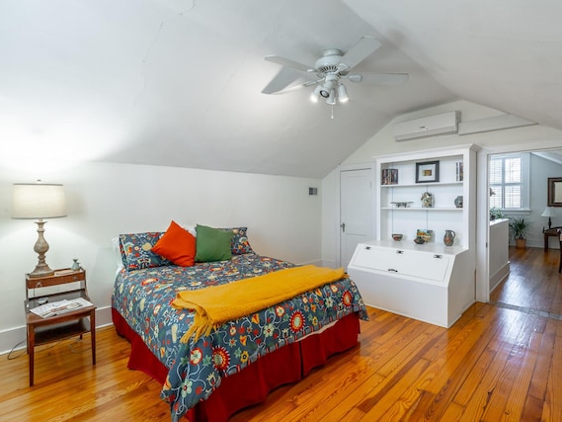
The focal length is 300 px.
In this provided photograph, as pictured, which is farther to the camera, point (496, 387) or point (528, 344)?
point (528, 344)

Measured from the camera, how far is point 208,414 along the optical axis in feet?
5.46

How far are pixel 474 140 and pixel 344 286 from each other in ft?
8.62

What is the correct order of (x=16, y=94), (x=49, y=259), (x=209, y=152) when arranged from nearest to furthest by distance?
(x=16, y=94), (x=49, y=259), (x=209, y=152)

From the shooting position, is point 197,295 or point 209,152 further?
point 209,152

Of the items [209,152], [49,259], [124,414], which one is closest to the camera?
[124,414]

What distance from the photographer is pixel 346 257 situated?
5.16 metres

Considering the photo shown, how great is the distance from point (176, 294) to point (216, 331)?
60cm

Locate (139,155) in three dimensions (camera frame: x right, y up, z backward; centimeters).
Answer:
(-153, 60, -330)

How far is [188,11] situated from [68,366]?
280cm

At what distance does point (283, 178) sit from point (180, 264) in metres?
2.32

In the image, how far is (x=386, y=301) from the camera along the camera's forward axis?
338cm

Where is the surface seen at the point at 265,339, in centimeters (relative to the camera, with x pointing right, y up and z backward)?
(-10, -81, -188)

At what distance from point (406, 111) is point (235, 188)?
2.66m

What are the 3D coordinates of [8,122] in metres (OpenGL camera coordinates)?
(-2.13, 0.70, -2.42)

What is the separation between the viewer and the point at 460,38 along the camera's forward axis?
1.62 m

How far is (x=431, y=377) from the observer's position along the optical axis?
213 centimetres

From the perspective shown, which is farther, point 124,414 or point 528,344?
point 528,344

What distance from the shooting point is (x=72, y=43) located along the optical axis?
6.56 ft

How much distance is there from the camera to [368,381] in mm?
2104

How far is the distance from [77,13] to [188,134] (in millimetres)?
1466

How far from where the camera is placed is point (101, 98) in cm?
247

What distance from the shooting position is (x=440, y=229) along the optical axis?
384cm
